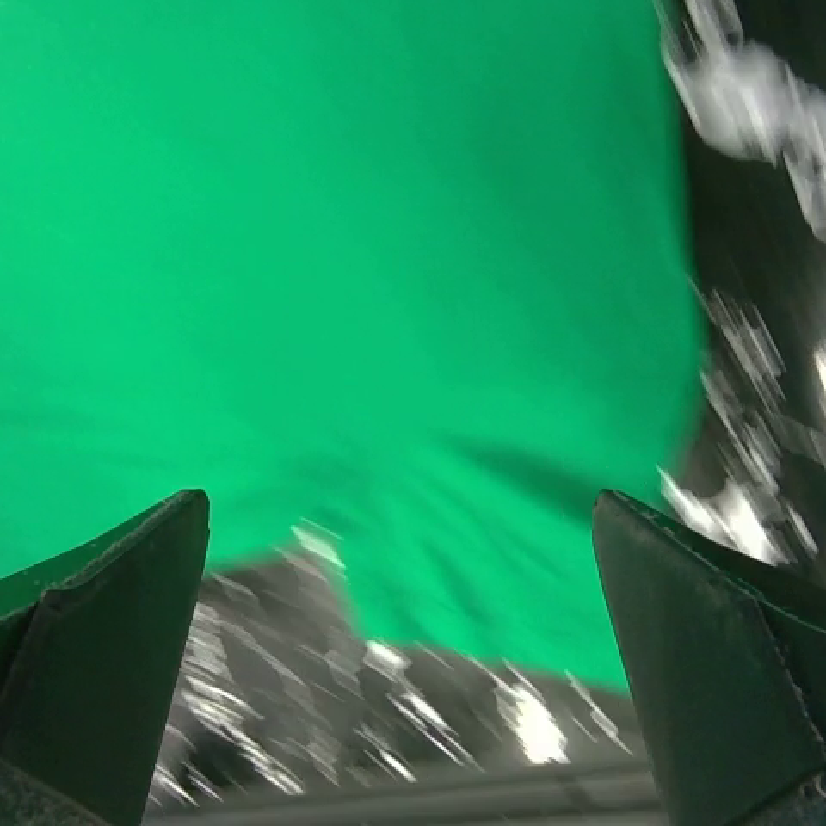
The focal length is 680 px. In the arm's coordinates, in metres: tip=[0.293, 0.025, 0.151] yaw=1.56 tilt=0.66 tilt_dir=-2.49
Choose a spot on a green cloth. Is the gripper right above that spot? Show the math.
Green cloth: pixel (327, 262)
Going straight down, the gripper lands at: (541, 365)
Offset right in the picture ≈ -0.089 m
Offset up in the picture ≈ 0.033 m
Picture right, in the arm's axes = (cos(yaw), sin(yaw)) = (cos(1.56), sin(1.56)) = (0.011, 1.000)
Picture up, in the arm's axes = (-sin(yaw), cos(yaw)) = (-1.000, 0.011)
Move = offset right × picture right + offset up × picture up = -0.089 × (0.011, 1.000) + 0.033 × (-1.000, 0.011) = (-0.034, -0.089) m
Target = tip + move = (0.293, 0.025) + (-0.034, -0.089) = (0.259, -0.064) m
Length of the move = √((-0.034)² + (-0.089)²) = 0.095 m
Lined up (within 0.02 m)? 0.095 ≥ 0.02, so no
